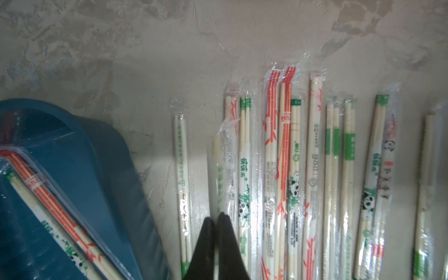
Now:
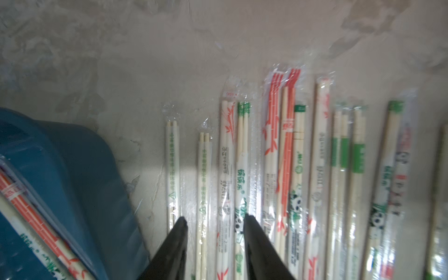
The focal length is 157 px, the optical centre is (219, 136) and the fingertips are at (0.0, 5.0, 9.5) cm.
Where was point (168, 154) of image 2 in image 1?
[177, 146]
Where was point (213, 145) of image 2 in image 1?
[218, 137]
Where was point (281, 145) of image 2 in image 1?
[279, 135]
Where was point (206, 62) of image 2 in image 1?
[211, 62]
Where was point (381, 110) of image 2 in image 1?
[369, 103]
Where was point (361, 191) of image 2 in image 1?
[352, 177]
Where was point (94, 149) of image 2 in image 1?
[112, 140]
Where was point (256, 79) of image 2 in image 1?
[256, 76]
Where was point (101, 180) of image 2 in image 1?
[120, 168]
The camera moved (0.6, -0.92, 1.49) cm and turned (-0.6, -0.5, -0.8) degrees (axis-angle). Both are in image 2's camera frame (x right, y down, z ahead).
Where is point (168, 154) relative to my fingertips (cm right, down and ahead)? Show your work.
Match in image 1: (177, 146)
Lens distortion: small
Corrected for the turn = (177, 146) rotated by (0.6, 0.5, 0.8) degrees = (178, 144)
Parallax in x = 178 - 168 = 10 px
Pixels from centre = 178 - 219 = -41 px
Depth = (focal length * move right - pixels from centre * move ahead) / parallax = (157 * 0.6 - (-41) * 1.49) / 10 = (94.2 - (-61.09)) / 10 = 155.29 / 10 = 15.5 cm
Right of the camera = (x - centre x) * depth / focal length = (168 - 219) * 15.5 / 157 = -5.0 cm
Down from the camera = (y - centre y) * depth / focal length = (154 - 136) * 15.5 / 157 = 1.8 cm
Offset = (right, down, depth) - fingertips = (-5.0, 1.8, 15.5) - (0.0, 5.0, 9.5) = (-5.0, -3.2, 6.0) cm
Would the fingertips close on that exact spot? no
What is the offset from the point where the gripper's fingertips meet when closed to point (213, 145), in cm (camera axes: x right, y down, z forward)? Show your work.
Match in image 1: (218, 137)
Lens distortion: small
Corrected for the turn = (218, 137) rotated by (0.6, 0.5, 0.8) degrees = (219, 135)
Parallax in y = 135 - 145 = -10 px
Pixels from centre = 135 - 136 = -1 px
Depth = (focal length * move down - pixels from centre * move ahead) / parallax = (157 * (-0.92) - (-1) * 1.49) / (-10) = (-144.44 - (-1.49)) / (-10) = -142.95 / (-10) = 14.3 cm
Right of the camera = (x - centre x) * depth / focal length = (213 - 219) * 14.3 / 157 = -0.5 cm
Down from the camera = (y - centre y) * depth / focal length = (145 - 136) * 14.3 / 157 = 0.8 cm
Offset = (right, down, depth) - fingertips = (-0.5, 0.8, 14.3) - (0.0, 5.0, 9.5) = (-0.5, -4.2, 4.8) cm
Would the fingertips close on that exact spot? no
